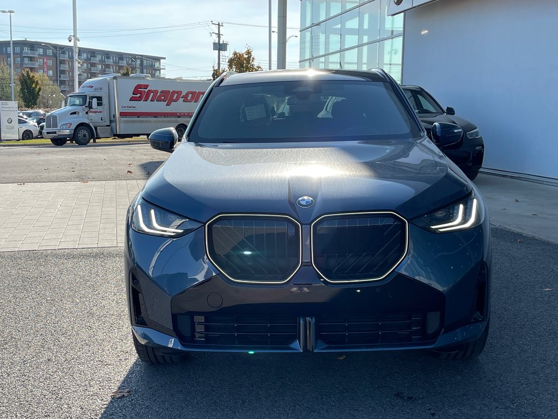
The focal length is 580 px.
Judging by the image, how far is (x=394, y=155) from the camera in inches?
126

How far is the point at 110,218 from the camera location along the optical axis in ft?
24.2

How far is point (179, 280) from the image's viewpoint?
251 centimetres

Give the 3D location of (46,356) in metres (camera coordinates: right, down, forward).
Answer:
(-1.31, 0.83, 3.27)

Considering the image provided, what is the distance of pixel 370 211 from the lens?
249 centimetres

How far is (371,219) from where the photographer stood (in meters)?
2.50

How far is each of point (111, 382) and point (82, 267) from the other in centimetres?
244

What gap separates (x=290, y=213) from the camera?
2482 mm

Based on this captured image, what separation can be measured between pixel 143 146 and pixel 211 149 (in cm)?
2141

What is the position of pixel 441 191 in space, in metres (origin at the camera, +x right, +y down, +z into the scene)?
(0.75, -0.08, 2.69)

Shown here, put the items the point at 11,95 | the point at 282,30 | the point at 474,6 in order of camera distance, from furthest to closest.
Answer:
the point at 11,95, the point at 282,30, the point at 474,6

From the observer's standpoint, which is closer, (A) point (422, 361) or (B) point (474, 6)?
(A) point (422, 361)

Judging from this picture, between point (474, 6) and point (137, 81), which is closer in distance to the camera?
point (474, 6)

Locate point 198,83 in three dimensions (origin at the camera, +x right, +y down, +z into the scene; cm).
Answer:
(-399, -622, 2862)

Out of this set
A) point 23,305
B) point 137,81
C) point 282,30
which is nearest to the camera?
point 23,305

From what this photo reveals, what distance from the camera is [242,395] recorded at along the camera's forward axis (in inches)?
110

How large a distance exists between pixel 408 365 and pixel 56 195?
760 cm

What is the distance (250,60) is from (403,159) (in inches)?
1761

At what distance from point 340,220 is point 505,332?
5.60 feet

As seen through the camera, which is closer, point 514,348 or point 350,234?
point 350,234

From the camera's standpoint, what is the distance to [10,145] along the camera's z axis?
2617cm

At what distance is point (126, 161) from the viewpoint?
15.7 meters

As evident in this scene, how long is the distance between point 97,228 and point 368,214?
5000mm
